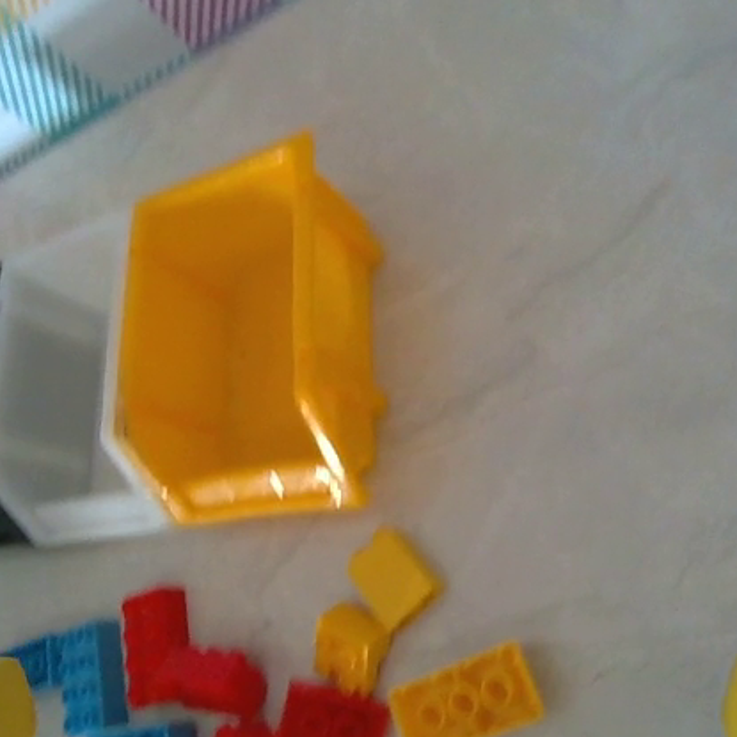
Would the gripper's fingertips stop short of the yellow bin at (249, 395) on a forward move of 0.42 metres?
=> no
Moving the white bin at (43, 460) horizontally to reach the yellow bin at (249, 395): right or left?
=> right
